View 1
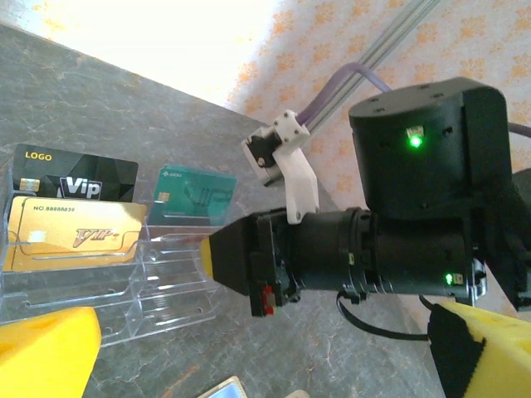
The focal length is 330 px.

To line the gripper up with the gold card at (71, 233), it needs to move 14.2 cm left.
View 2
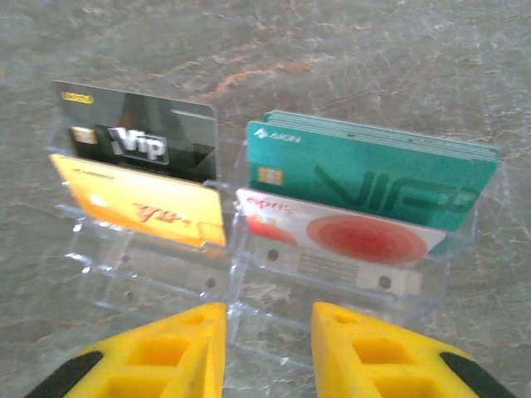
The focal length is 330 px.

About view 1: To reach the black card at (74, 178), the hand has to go left.
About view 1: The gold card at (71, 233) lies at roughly 23.6 cm from the camera.
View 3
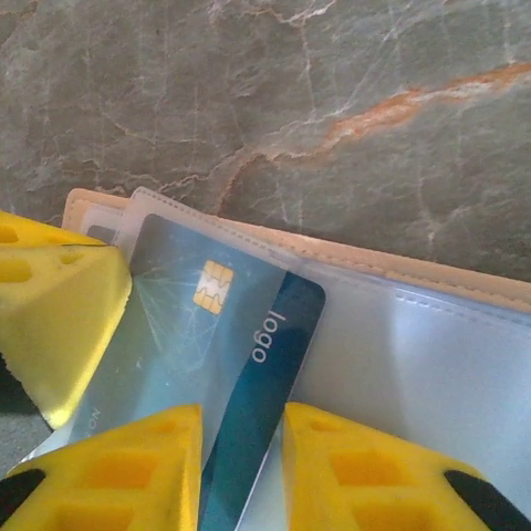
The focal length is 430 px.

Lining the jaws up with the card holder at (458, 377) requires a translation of 3.8 cm right and 2.1 cm up.
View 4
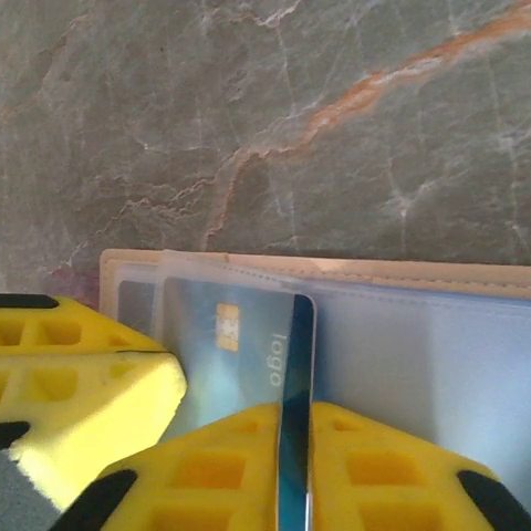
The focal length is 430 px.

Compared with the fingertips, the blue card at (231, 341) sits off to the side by 1.6 cm left.
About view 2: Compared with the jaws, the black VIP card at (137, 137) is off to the left.
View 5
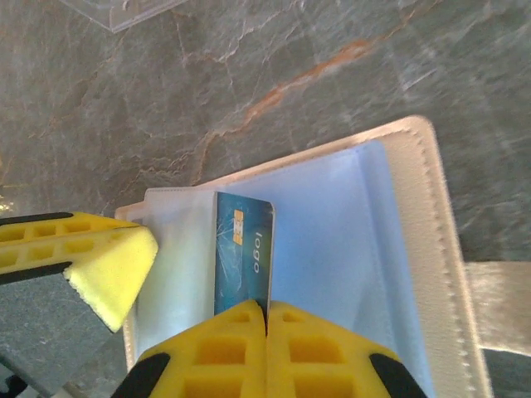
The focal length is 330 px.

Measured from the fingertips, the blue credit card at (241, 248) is 2.4 cm away.
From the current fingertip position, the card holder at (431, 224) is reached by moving 4.4 cm right, 2.7 cm up and 0.7 cm forward.
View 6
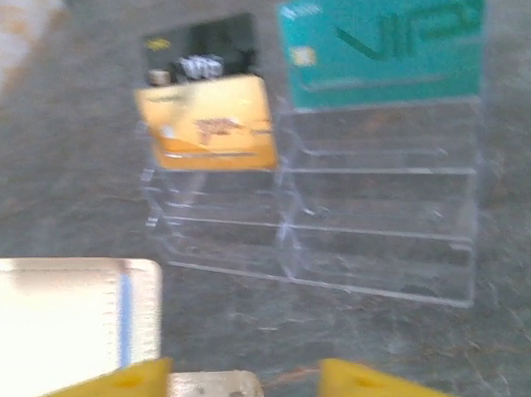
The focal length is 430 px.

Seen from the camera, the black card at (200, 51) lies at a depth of 25.7 cm.
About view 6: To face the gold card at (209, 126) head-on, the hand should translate 2.2 cm left and 0.9 cm up.
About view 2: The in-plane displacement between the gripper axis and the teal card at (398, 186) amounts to 5.1 cm right and 1.9 cm up.
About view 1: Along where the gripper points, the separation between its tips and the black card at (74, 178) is 15.1 cm.
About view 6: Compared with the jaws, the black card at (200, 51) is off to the left.
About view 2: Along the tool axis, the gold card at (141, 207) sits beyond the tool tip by 8.2 cm.
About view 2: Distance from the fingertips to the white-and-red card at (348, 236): 7.0 cm.
